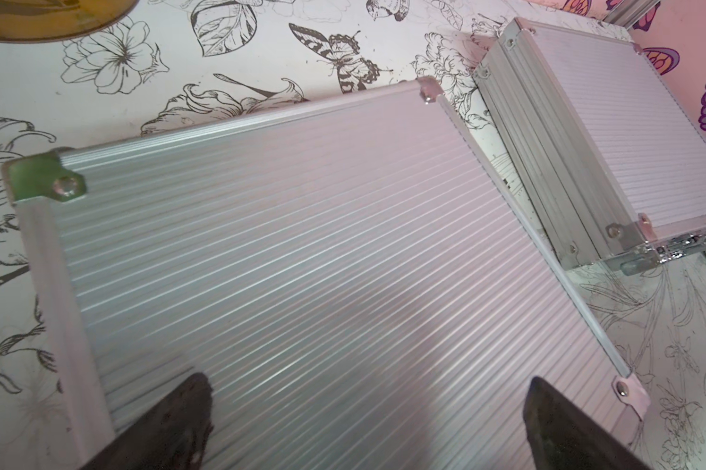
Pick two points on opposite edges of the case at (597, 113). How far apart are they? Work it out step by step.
True span ~ 21.6 cm
Endpoints: (557, 27), (667, 260)
Span in the image = sqrt((667 - 557)**2 + (260 - 27)**2) = 258 px
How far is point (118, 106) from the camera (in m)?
0.188
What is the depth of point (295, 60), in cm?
25.4
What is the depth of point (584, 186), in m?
0.246
